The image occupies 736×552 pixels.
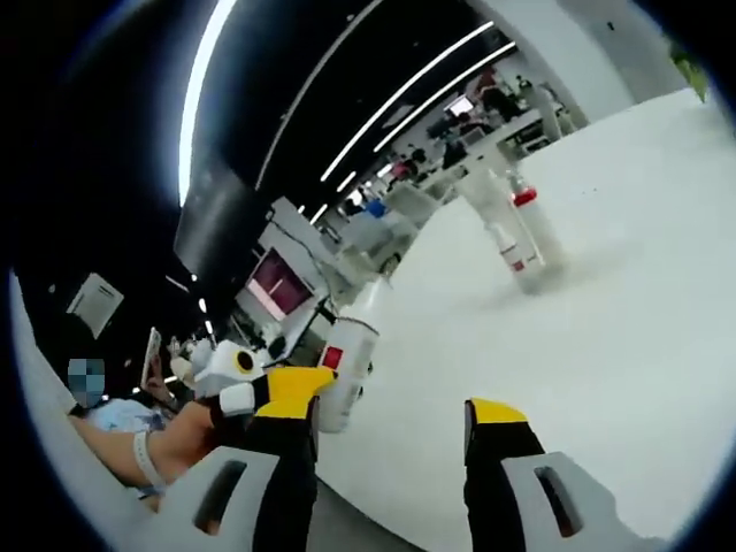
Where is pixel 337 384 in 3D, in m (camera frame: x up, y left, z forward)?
(-0.063, 0.030, 0.150)

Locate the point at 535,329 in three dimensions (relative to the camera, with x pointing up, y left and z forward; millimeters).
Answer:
(-52, -193, 264)

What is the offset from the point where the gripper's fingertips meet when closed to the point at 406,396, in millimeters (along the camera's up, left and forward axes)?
(-114, -25, 227)

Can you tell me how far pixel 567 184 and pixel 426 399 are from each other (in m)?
0.563

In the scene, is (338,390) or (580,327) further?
(580,327)

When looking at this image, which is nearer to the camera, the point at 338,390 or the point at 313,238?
the point at 338,390

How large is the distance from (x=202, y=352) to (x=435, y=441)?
0.286 metres

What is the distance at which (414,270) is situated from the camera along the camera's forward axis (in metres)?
0.752

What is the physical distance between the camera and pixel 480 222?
655 mm

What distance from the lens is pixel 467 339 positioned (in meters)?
0.353

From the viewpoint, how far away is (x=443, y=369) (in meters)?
0.342

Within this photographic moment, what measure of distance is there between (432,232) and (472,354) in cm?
67.9

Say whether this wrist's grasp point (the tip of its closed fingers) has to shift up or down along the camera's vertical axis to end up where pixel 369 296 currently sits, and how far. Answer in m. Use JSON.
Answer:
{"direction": "up", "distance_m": 0.050}

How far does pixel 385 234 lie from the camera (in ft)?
9.426

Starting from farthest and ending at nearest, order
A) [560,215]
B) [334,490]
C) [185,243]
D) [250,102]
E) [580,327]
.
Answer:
[250,102] → [185,243] → [560,215] → [334,490] → [580,327]

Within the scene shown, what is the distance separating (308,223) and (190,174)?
3.157 meters

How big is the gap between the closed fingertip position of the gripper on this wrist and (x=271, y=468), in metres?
0.090

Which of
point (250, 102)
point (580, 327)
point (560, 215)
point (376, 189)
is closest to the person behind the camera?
point (580, 327)

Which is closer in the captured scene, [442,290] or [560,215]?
[560,215]

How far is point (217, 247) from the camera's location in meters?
0.721

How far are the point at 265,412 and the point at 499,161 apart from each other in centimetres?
238.0

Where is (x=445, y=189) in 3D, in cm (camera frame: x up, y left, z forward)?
(101.5, -63.3, 228.2)

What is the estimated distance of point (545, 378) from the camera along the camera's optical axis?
0.671ft

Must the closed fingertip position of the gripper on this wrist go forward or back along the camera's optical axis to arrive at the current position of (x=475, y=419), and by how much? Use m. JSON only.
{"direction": "back", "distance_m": 0.049}

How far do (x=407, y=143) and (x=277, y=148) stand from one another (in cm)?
303.4

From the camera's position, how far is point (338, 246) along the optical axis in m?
4.130

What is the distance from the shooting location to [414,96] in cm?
411.5
